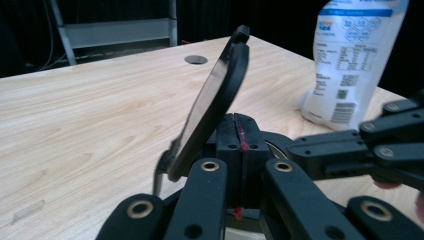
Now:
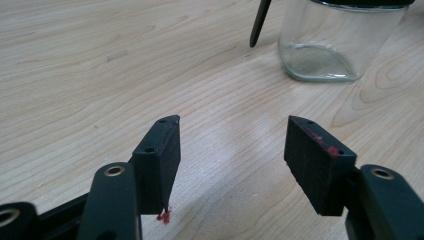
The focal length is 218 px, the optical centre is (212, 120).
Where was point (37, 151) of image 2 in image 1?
out of view
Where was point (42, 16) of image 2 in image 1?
out of view
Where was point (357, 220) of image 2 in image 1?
on the gripper
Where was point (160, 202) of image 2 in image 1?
on the gripper
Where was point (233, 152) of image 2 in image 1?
out of view
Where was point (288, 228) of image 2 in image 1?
out of view
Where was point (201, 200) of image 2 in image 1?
out of view
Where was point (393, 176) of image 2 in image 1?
on the gripper
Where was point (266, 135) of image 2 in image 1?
out of view
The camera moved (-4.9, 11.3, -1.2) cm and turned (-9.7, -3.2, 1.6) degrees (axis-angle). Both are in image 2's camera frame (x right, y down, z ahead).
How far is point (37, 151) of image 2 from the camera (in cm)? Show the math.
In image 1: out of view, so can't triangulate
Depth by eye ≈ 14.0 cm
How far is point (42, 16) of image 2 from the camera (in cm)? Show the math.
In image 1: out of view, so can't triangulate
Depth by eye ≈ 26.8 cm
